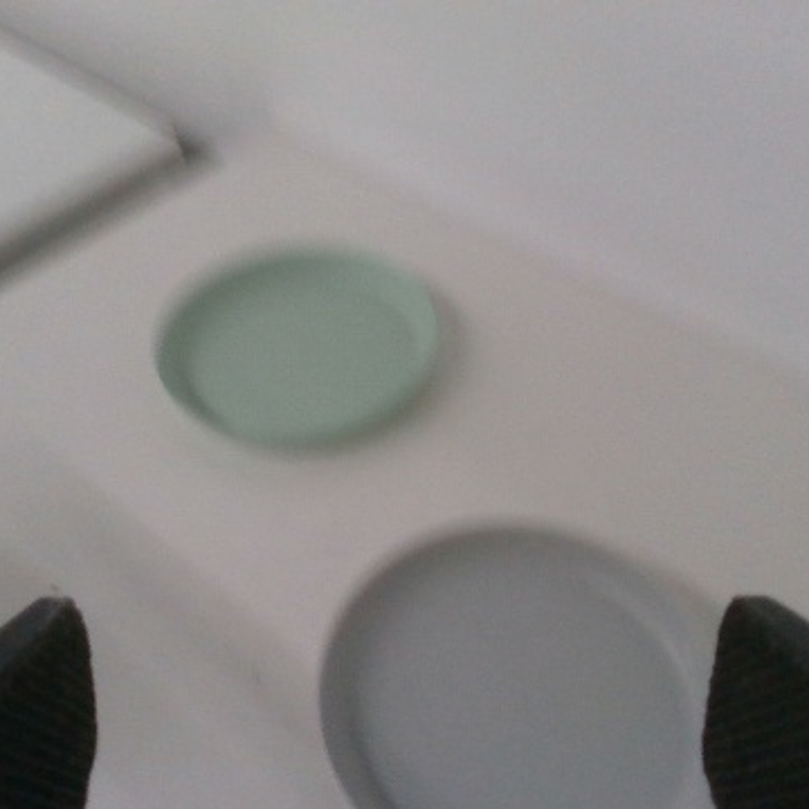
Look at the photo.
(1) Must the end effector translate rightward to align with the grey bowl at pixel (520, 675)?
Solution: yes
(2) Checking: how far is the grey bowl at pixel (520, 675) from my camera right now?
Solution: 48.9 cm
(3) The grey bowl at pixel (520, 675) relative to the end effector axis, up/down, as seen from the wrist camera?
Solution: down by 22.1 cm
